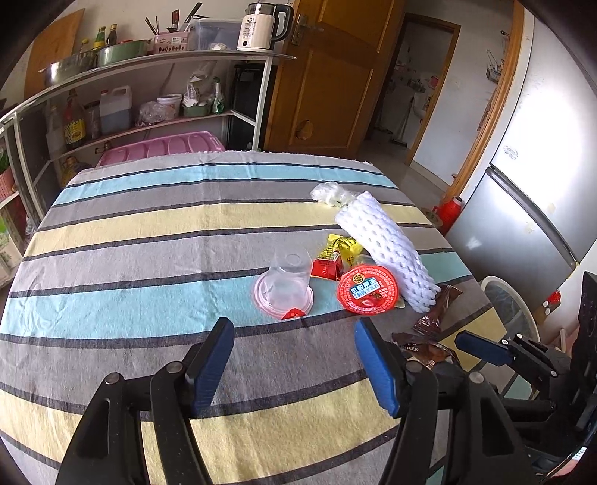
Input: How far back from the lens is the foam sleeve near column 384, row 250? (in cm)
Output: 16.5cm.
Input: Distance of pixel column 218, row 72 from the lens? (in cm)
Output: 83.8cm.
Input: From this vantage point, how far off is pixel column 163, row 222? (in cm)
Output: 20.4cm.
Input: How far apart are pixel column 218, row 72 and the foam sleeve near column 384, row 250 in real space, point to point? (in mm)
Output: 1273mm.
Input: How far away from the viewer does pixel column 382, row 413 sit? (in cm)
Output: 12.6cm.
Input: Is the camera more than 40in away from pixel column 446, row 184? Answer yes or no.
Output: Yes.
